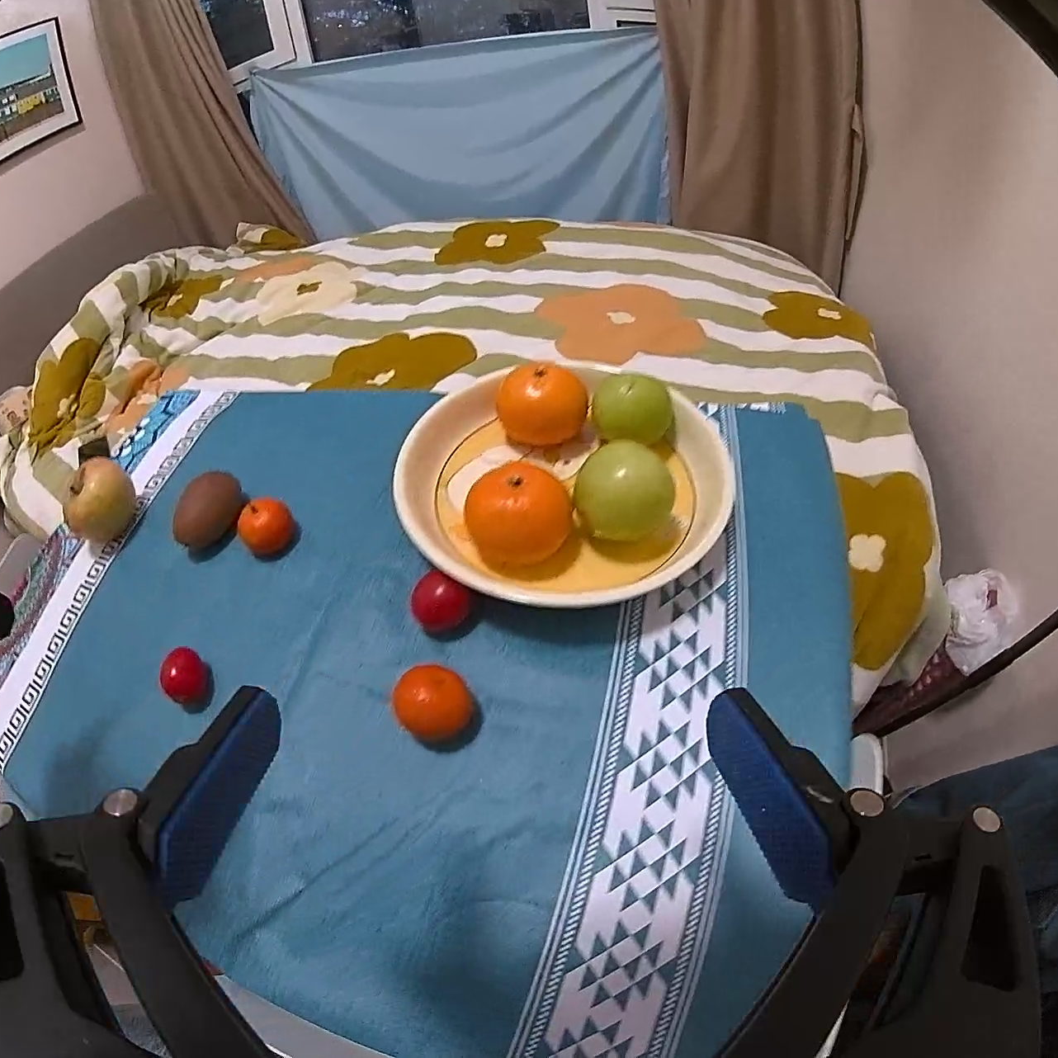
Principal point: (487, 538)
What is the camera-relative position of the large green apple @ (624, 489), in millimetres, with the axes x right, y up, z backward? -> (67, 30, -249)
